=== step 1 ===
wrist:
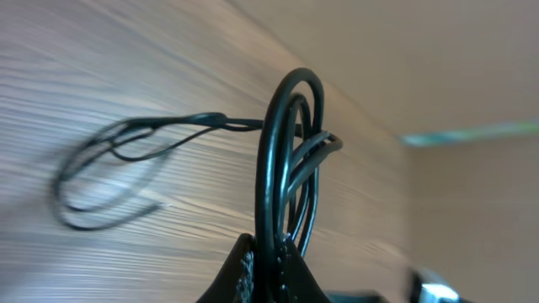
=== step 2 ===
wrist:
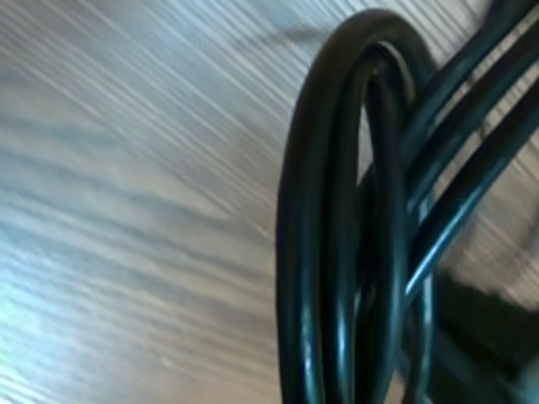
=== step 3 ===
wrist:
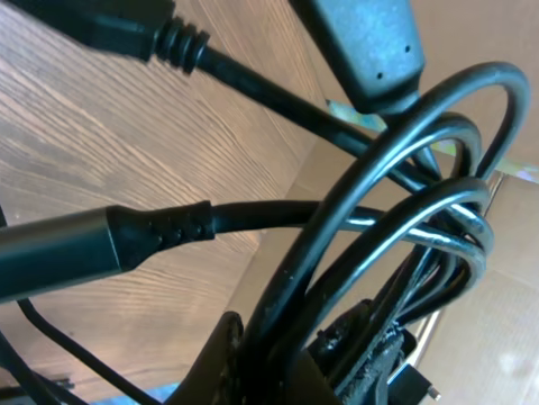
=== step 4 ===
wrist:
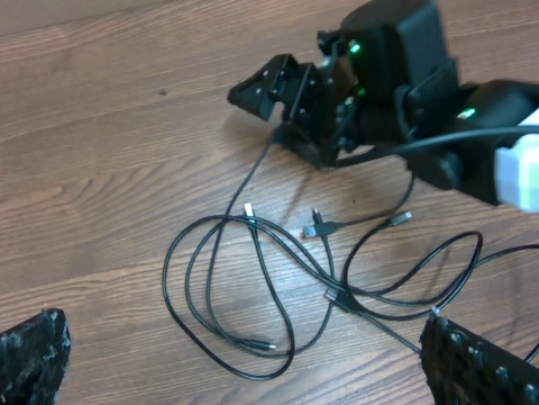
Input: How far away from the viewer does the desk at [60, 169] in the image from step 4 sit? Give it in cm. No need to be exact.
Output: 47 cm
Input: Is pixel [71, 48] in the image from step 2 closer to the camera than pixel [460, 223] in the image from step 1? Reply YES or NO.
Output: YES
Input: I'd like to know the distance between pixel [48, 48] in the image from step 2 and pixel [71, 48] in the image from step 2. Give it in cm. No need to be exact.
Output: 1 cm
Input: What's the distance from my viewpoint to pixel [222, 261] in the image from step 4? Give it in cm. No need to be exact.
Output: 44 cm
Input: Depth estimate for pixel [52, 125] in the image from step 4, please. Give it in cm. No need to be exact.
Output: 49 cm
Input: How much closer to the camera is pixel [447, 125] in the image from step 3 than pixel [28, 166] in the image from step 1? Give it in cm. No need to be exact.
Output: 20 cm
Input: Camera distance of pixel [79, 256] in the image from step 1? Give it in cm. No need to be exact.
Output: 31 cm
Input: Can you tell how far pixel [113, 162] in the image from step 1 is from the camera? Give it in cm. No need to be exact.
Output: 35 cm
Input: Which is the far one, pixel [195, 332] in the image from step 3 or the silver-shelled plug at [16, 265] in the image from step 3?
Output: pixel [195, 332] in the image from step 3
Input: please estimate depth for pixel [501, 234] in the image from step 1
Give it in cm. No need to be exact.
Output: 75 cm
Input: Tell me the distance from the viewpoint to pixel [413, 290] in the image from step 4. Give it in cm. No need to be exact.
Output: 44 cm
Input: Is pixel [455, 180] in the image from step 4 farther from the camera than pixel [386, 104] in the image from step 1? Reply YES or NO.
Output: NO
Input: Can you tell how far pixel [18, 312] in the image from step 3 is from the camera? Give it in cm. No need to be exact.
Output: 45 cm
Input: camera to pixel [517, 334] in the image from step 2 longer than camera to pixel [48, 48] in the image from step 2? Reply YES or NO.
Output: NO
